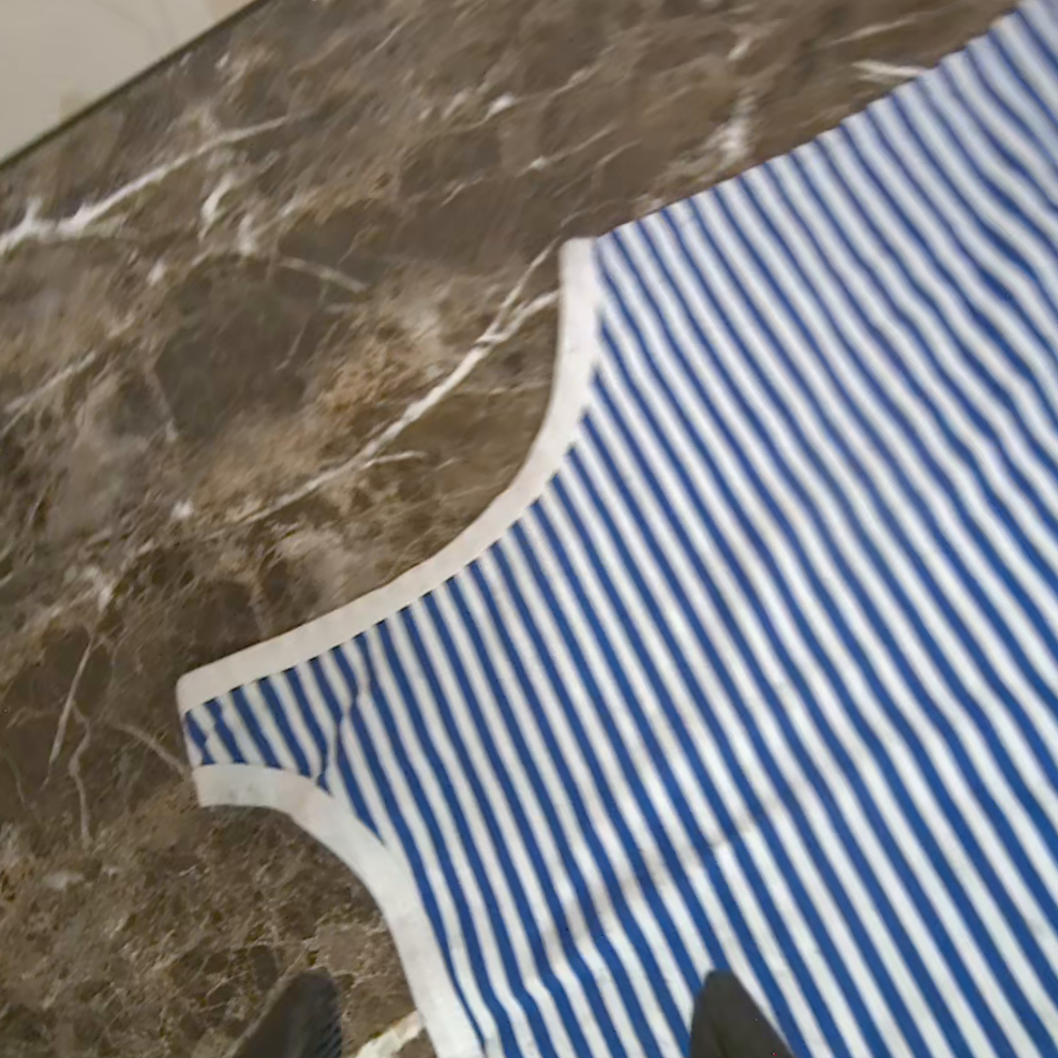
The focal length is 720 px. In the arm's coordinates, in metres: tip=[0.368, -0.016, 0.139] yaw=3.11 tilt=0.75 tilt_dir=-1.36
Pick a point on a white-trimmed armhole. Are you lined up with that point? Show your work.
White-trimmed armhole: pixel (233, 786)
Going straight down, the gripper lands at: (609, 888)
Offset right in the image ≈ -0.128 m
Offset up in the image ≈ 0.030 m
Image right, in the arm's axes = (cos(yaw), sin(yaw)) = (cos(3.11), sin(3.11)) = (-1.000, 0.032)
Image up, in the arm's axes = (-sin(yaw), cos(yaw)) = (-0.032, -1.000)
Move = offset right * image right + offset up * image up = -0.128 * (-1.000, 0.032) + 0.030 * (-0.032, -1.000) = (0.127, -0.034) m
New position = tip + move = (0.368, -0.016) + (0.127, -0.034) = (0.495, -0.050) m
Length of the move = sqrt(0.127^2 + (-0.034)^2) = 0.131 m
Lined up (within 0.02 m)? 0.131 >= 0.02, so no
